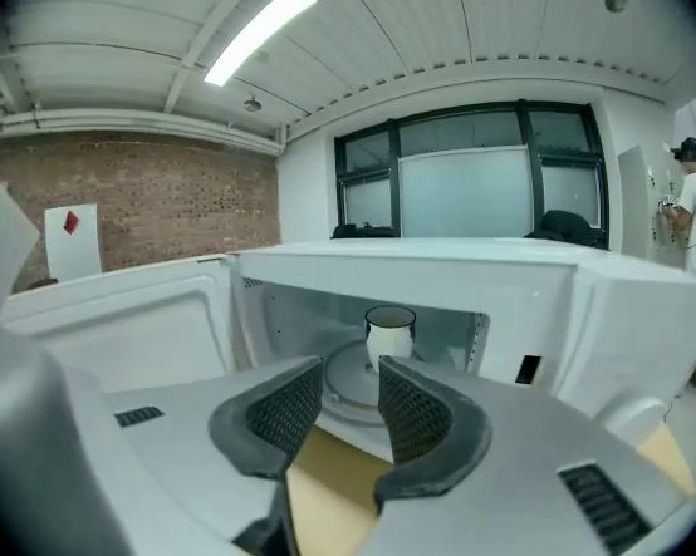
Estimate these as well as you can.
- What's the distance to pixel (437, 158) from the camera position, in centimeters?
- It's roughly 204 cm from the lens.
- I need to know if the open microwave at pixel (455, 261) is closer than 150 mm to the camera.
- yes
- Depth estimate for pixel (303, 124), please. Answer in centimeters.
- 247 cm or so.
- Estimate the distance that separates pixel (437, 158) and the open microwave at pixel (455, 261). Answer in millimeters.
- My estimate is 2692 mm.
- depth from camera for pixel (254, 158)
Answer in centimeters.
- It's about 270 cm away.
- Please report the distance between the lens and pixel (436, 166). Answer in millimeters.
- About 2079 mm.
